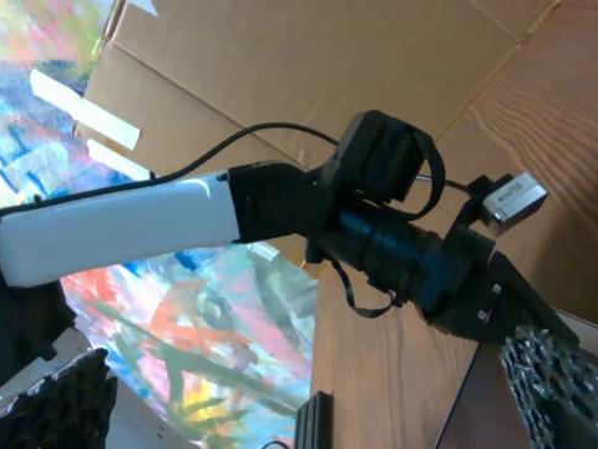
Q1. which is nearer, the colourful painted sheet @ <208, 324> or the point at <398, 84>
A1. the point at <398, 84>

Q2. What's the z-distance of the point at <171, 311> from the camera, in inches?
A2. approx. 41.1 inches

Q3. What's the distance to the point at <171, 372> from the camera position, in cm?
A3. approx. 116.4 centimeters

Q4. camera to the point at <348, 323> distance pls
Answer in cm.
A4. approx. 65.6 centimeters

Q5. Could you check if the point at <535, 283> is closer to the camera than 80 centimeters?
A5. yes

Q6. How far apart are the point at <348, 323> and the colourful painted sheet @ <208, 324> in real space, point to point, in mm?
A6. approx. 518 millimeters

